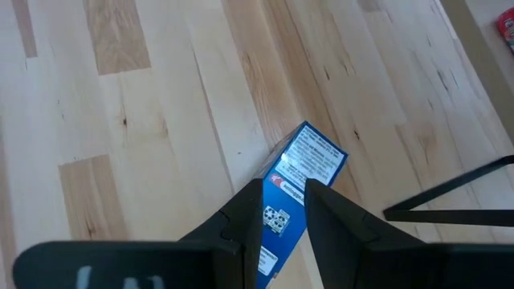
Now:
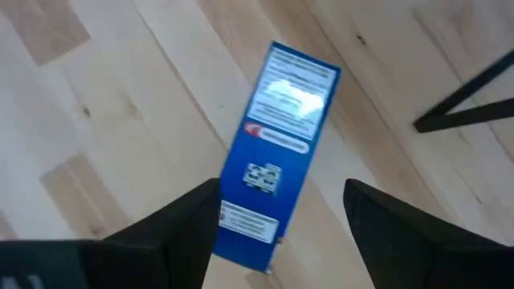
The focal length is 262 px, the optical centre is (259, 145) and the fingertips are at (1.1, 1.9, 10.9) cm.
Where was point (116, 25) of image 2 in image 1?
[174, 64]
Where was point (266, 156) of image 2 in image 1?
[281, 204]
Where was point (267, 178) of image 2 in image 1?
[277, 221]
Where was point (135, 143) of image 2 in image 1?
[157, 161]
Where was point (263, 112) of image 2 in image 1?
[286, 169]
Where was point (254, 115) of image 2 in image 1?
[280, 169]
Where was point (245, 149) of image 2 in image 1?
[266, 194]
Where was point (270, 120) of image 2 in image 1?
[290, 177]
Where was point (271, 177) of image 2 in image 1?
[281, 220]
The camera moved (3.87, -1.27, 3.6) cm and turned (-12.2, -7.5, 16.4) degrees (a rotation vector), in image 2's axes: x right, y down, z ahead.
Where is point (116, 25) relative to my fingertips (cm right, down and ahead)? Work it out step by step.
Same point in image 1: (174, 64)
Lens distortion: small
Without the rotation = (174, 64) rotated by (12.2, 7.5, -16.4) degrees = (177, 28)
Parallax in x = 177 - 116 = 61 px
Pixels from centre = 177 - 259 = -82 px
Depth = (focal length · move right - pixels from centre · move ahead) / parallax = (262 · 3.87 - (-82) · 3.6) / 61 = (1013.94 - (-295.2)) / 61 = 1309.14 / 61 = 21.5 cm
Right of the camera ≈ -12.0 cm
Down from the camera ≈ -10.1 cm
Offset = (right, down, depth) - fingertips = (-12.0, -10.1, 21.5) - (1.1, 1.9, 10.9) = (-13.1, -12.0, 10.6) cm
Between the fingers? no
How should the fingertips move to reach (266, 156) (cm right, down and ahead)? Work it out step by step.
Same point in image 1: (281, 204)
Lens distortion: small
Without the rotation = (281, 204) rotated by (12.2, 7.5, -16.4) degrees = (323, 135)
Parallax in x = 323 - 266 = 57 px
Pixels from centre = 323 - 259 = 64 px
Depth = (focal length · move right - pixels from centre · move ahead) / parallax = (262 · 3.87 - 64 · 3.6) / 57 = (1013.94 - 230.4) / 57 = 783.54 / 57 = 13.7 cm
Right of the camera = (x - centre x) · depth / focal length = (266 - 259) · 13.7 / 262 = 0.4 cm
Down from the camera = (y - centre y) · depth / focal length = (156 - 145) · 13.7 / 262 = 0.6 cm
Offset = (right, down, depth) - fingertips = (0.4, 0.6, 13.7) - (1.1, 1.9, 10.9) = (-0.7, -1.3, 2.8) cm
Between the fingers? no
